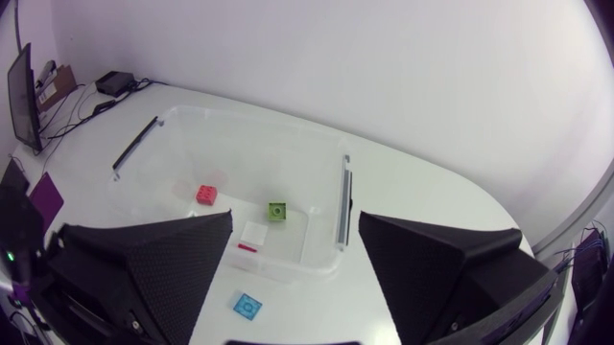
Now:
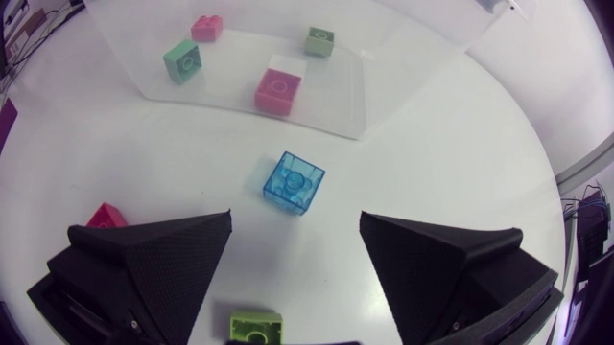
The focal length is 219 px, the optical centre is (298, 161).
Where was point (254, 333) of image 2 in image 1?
out of view
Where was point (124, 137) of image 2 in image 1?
hidden
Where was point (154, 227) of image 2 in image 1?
on the gripper
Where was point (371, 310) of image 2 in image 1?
out of view
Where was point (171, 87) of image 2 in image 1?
hidden
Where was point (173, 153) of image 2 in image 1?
hidden
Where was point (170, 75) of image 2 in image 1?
hidden
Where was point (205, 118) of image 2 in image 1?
hidden
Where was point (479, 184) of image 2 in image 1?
hidden
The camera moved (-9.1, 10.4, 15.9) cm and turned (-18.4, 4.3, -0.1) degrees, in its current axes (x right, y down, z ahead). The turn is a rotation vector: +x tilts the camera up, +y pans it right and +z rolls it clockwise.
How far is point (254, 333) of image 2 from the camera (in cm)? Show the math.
Match in image 1: out of view, so can't triangulate
Depth ≈ 10.0 cm
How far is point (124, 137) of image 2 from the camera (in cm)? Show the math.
Match in image 1: hidden, so can't triangulate
Depth ≈ 15.5 cm
